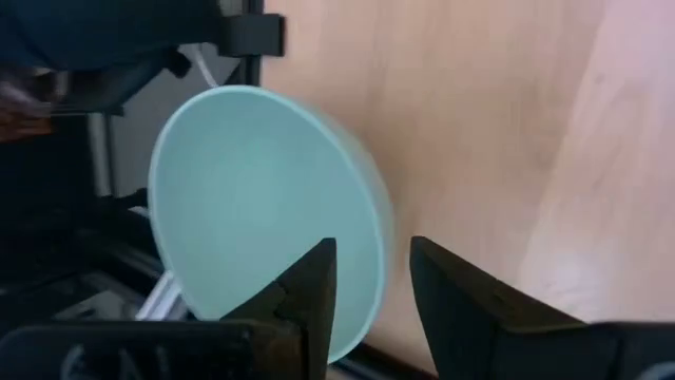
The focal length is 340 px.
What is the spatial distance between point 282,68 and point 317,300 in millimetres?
206

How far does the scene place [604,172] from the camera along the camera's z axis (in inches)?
6.29

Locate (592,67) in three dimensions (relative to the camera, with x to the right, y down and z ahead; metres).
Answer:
(0.115, -0.057, 0.153)

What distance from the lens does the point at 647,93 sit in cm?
14.6

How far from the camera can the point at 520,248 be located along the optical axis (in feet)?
0.61

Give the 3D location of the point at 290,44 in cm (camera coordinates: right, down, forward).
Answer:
(-3.3, -10.1, 23.1)

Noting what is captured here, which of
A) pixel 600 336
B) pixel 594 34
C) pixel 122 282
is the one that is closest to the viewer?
pixel 600 336

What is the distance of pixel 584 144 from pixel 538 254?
0.06 meters

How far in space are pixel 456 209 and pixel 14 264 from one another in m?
0.55

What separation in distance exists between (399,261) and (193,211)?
140 millimetres

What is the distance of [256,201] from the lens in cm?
23.8

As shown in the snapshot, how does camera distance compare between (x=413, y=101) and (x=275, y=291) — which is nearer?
(x=275, y=291)

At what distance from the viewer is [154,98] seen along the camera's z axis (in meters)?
0.32

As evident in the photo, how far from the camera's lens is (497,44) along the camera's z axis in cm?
17.0

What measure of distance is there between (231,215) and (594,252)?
21.3 cm

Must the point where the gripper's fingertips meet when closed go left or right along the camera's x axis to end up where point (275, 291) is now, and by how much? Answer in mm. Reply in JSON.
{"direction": "left", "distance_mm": 23}

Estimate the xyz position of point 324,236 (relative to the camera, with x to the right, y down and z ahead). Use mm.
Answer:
(-9, 29, 226)

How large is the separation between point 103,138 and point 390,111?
0.34 m

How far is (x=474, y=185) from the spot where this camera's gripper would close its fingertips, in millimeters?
108

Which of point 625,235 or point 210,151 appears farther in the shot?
point 210,151

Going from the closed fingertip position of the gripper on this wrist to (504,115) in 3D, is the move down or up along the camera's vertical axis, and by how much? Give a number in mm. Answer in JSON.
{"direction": "up", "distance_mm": 59}

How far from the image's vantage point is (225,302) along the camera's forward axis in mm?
223

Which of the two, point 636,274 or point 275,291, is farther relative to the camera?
point 636,274

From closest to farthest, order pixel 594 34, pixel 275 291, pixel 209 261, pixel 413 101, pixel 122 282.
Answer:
pixel 275 291 < pixel 594 34 < pixel 413 101 < pixel 209 261 < pixel 122 282

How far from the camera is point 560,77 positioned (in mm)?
160

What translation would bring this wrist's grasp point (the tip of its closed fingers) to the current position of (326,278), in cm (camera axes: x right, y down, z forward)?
(-1.3, 0.1, -3.2)

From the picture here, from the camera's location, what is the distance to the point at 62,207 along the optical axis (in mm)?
437
